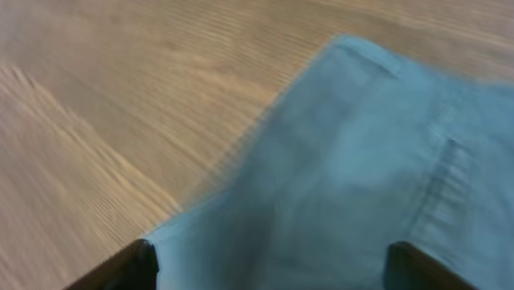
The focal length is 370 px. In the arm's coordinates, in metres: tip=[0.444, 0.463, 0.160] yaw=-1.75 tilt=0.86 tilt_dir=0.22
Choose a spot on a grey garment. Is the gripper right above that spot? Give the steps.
Grey garment: pixel (403, 152)
Spot straight below the gripper: (374, 259)
Offset right in the picture ≈ 0.024 m
Offset up in the picture ≈ 0.065 m
Picture right, in the arm's axes = (cos(yaw), sin(yaw)) = (cos(-1.75), sin(-1.75)) = (-0.178, -0.984)
Picture up, in the arm's axes = (-sin(yaw), cos(yaw)) = (0.984, -0.178)
Move = offset right * picture right + offset up * picture up = 0.024 * (-0.178, -0.984) + 0.065 * (0.984, -0.178) = (0.060, -0.035) m
Target = tip + move = (0.444, 0.463) + (0.060, -0.035) = (0.504, 0.428) m
Distance to move = sqrt(0.060^2 + (-0.035)^2) = 0.069 m
Lined up (within 0.02 m)? 0.069 >= 0.02, so no
